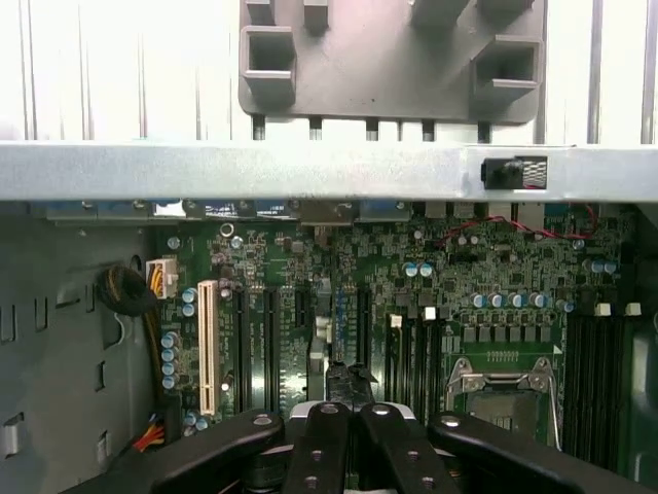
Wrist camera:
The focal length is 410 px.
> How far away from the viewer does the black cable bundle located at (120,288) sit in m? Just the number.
0.207
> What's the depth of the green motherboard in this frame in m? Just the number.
0.255
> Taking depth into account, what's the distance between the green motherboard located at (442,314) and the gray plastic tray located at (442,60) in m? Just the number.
0.175
